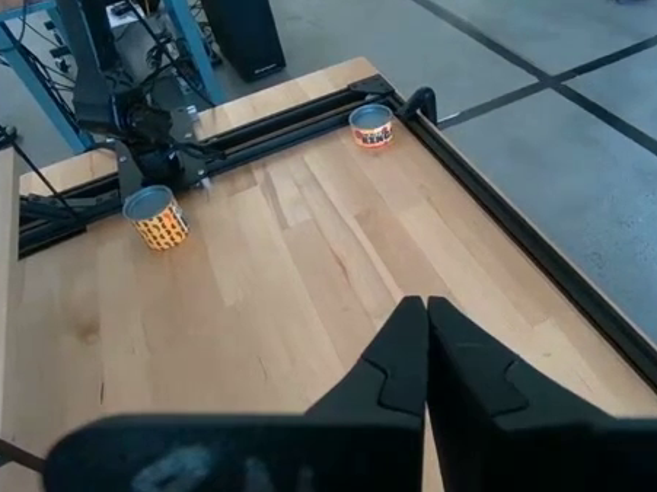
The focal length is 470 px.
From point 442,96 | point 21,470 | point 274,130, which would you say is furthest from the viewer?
point 442,96

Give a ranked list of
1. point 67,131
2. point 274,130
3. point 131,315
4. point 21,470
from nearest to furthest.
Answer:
point 21,470 → point 131,315 → point 274,130 → point 67,131

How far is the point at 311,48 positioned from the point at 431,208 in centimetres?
253.5

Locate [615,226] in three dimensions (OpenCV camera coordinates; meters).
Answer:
(0.994, -0.068, 1.539)

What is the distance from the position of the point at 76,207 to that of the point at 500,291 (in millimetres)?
595

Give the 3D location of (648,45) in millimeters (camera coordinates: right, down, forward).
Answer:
(1632, -1023, 2229)

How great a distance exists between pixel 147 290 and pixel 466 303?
1.272ft

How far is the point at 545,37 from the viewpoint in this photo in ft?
8.07

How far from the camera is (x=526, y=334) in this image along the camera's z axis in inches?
18.05

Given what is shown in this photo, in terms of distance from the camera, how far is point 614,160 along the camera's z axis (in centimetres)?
174.8

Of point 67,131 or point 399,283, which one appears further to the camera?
point 67,131

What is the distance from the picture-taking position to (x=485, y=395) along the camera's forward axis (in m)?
0.06

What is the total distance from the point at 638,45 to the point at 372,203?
2426 millimetres

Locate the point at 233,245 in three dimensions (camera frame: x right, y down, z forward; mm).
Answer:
(-121, -1, 632)

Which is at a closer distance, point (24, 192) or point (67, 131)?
point (24, 192)

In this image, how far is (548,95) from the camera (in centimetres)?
211.0

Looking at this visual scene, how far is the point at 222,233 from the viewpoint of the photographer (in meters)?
0.65

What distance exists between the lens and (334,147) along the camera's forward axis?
729mm

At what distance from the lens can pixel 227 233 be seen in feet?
2.13

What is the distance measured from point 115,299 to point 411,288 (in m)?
0.36

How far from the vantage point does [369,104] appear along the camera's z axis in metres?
0.76

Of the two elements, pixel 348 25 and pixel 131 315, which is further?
pixel 348 25

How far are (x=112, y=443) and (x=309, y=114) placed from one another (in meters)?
0.78
